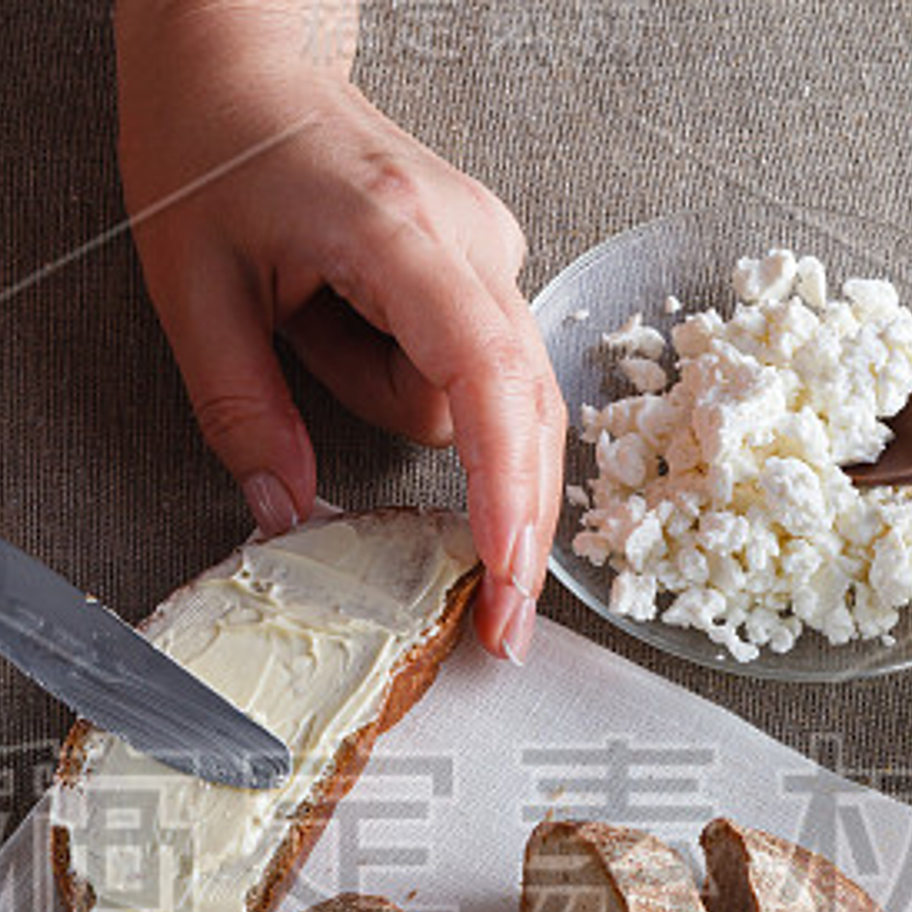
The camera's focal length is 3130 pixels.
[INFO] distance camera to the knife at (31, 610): 715 mm
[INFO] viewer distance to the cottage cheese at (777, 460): 723 mm
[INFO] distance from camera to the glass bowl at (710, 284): 785 mm
